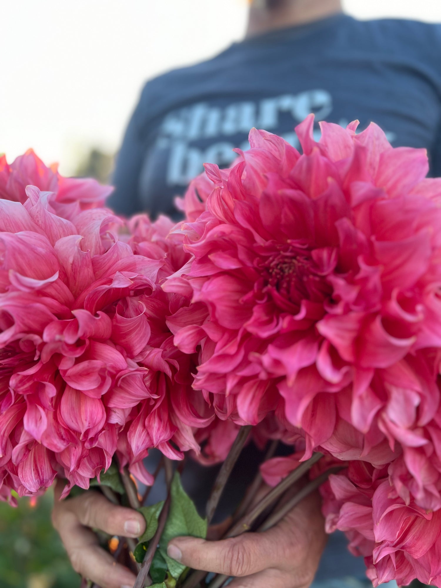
Query: The green leaf at [180, 523] vs the flower center at [292, 277], which is nearer the lens? Reply in plain English.
Result: Comparing the green leaf at [180, 523] with the flower center at [292, 277], the nearer to the camera is the flower center.
Query: Would a 26 millimetres slot accommodate the flower center at [292, 277] widthwise?
Result: No
Query: I'm curious how wide the dark red flower stem at [225, 471] is. Reply in plain English.
Result: From the image, the width of the dark red flower stem at [225, 471] is estimated at 7 millimetres.
Query: What is the true 3D distance from the dark red flower stem at [225, 471] to the green leaf at [180, 523]? Reply in plain English.
Result: Between the dark red flower stem at [225, 471] and the green leaf at [180, 523], the distance is 58 millimetres.
Query: From where this photo was taken, how far away is the dark red flower stem at [225, 471]? Reply in plain English.
Result: The dark red flower stem at [225, 471] lies at roughly 508 millimetres from the camera.
